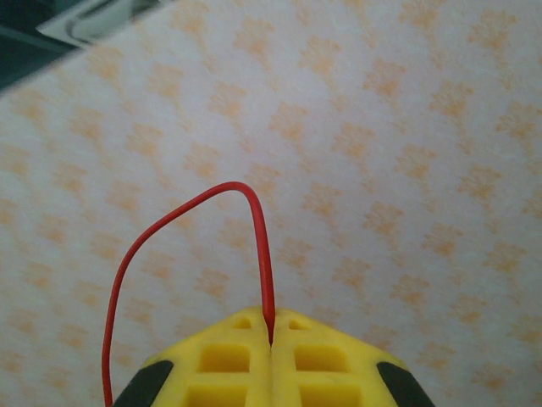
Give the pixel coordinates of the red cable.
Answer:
(258,216)

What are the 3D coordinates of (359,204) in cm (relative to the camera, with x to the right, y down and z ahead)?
(12.6, 0.6, 48.9)

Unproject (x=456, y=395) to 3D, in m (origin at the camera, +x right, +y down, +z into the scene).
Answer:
(0.295, 0.316, 0.533)

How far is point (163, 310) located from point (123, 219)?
168 mm

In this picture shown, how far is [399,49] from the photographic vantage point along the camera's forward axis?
0.44 meters

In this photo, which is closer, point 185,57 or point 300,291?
point 185,57

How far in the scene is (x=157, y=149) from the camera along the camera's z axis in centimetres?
50.3

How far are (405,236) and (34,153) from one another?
0.59 meters

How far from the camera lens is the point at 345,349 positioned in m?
0.07

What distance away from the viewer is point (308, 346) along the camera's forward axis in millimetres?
71

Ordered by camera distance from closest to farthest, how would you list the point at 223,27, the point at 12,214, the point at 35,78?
the point at 223,27, the point at 35,78, the point at 12,214

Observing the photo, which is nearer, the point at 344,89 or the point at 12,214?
the point at 344,89

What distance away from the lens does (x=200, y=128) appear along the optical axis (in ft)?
1.61

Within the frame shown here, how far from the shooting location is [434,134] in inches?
18.03

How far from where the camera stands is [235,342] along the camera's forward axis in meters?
0.07

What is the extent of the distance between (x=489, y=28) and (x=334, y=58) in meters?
0.20

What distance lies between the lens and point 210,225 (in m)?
0.52

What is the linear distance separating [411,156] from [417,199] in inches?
2.51
